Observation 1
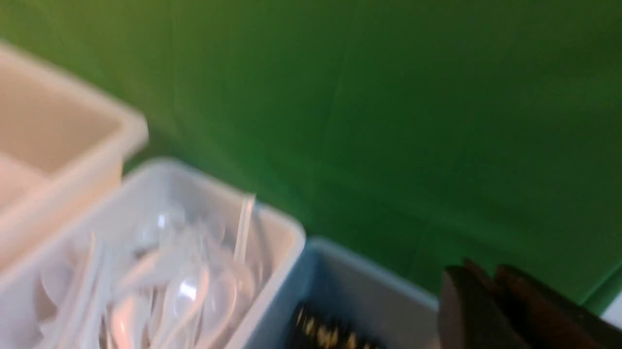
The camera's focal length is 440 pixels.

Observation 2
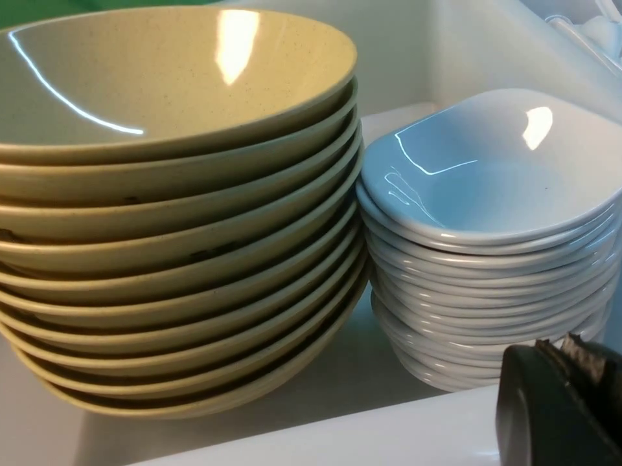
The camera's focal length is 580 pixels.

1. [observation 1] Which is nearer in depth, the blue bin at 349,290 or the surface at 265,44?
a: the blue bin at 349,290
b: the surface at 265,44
b
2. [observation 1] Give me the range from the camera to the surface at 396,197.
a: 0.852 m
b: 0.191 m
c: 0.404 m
c
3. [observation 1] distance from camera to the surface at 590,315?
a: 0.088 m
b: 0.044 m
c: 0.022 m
a
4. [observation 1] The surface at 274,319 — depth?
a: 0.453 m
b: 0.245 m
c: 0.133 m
a
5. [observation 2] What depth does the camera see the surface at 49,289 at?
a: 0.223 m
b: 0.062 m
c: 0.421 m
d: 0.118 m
a
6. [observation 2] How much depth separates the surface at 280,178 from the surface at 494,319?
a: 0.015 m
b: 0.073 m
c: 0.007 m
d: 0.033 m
d
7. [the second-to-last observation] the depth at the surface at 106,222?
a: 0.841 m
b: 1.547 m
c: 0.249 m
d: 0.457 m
d
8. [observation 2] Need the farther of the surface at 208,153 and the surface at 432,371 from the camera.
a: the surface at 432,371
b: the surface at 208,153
a
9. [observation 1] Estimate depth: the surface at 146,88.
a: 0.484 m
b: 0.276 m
a
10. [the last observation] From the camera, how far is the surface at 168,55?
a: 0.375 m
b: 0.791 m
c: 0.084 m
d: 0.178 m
a
